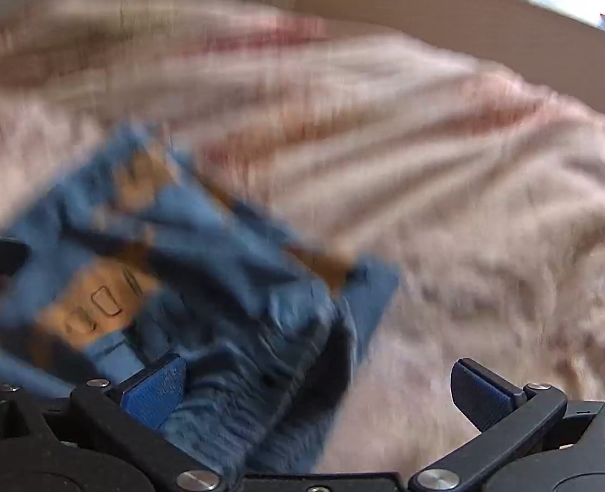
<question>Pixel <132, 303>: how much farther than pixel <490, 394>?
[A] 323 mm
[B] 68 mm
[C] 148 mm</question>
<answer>[B]</answer>
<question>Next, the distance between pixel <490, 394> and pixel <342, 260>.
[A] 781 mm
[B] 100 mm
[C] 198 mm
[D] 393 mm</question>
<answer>[B]</answer>
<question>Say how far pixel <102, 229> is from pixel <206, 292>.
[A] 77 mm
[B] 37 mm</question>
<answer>[A]</answer>
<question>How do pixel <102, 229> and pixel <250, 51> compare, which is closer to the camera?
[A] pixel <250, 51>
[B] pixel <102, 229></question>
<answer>[B]</answer>
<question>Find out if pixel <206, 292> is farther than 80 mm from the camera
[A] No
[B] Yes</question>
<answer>[B]</answer>
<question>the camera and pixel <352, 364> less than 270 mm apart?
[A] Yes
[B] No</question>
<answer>[A]</answer>
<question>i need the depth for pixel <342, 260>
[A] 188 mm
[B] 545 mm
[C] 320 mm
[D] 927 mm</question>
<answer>[A]</answer>
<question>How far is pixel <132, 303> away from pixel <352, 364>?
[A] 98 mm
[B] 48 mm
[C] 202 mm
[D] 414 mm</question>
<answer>[A]</answer>
